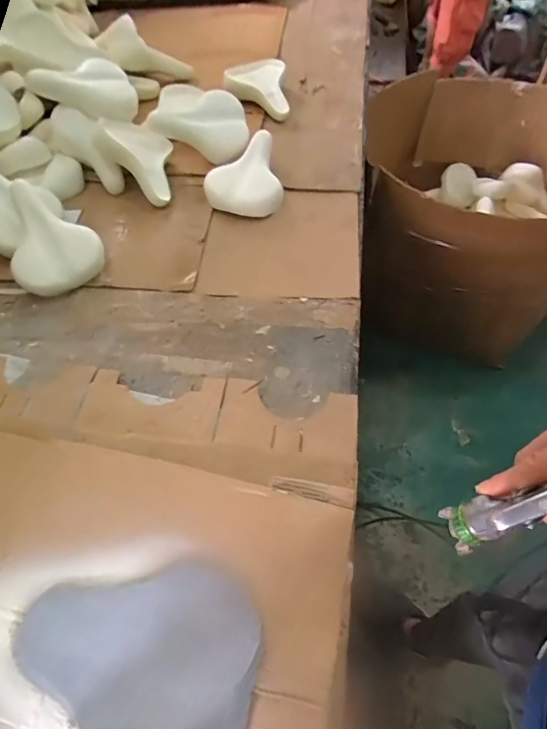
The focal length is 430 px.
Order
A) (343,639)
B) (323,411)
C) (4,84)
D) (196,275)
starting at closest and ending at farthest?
(343,639), (323,411), (196,275), (4,84)

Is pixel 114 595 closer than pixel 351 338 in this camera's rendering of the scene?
Yes

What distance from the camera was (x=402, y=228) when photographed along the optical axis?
4.307ft

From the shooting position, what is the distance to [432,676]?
1.203 meters

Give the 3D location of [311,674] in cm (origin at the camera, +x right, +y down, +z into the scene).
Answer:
(4.8, 39.3, 54.7)

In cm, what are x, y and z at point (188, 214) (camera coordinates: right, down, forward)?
(-21.5, -38.1, 109.6)

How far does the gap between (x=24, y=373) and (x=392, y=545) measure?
1.127m

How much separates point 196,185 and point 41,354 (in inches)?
24.00

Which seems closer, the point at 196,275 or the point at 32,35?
the point at 196,275

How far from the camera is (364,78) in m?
1.464

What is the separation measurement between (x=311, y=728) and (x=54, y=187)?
128.6 cm

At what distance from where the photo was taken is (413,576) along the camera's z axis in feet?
4.280

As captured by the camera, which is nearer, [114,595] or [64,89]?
[114,595]

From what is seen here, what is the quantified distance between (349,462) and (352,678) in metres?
0.862

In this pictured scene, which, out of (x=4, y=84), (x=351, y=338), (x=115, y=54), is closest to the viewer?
(x=351, y=338)

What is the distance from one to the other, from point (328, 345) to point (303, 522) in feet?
1.141

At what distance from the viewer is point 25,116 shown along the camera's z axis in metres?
1.236

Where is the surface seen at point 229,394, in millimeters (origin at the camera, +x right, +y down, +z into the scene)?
(-77, 52, 756)

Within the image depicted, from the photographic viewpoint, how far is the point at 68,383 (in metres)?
0.799

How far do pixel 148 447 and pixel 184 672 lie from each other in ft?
1.036

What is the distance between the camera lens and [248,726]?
511 millimetres

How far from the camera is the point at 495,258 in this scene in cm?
126.6

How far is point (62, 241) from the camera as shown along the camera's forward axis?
955 mm
